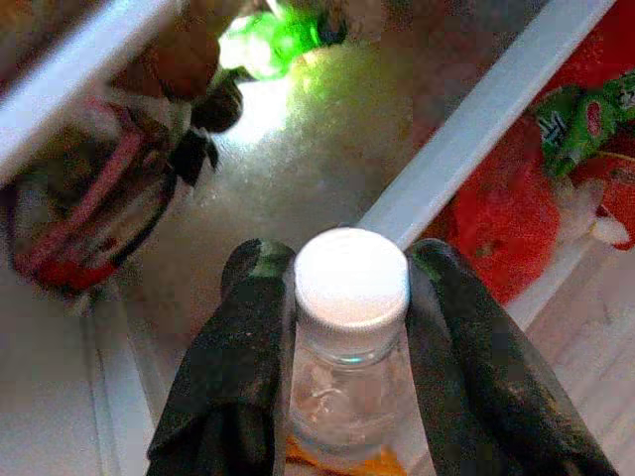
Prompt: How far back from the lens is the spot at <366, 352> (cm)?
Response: 9.5 cm.

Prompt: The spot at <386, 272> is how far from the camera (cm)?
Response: 9.2 cm.

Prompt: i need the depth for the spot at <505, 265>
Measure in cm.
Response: 31.2 cm.

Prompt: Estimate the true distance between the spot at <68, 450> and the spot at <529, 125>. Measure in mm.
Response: 353 mm.

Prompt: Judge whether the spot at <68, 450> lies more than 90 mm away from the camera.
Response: Yes.

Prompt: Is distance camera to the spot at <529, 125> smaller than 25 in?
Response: Yes.

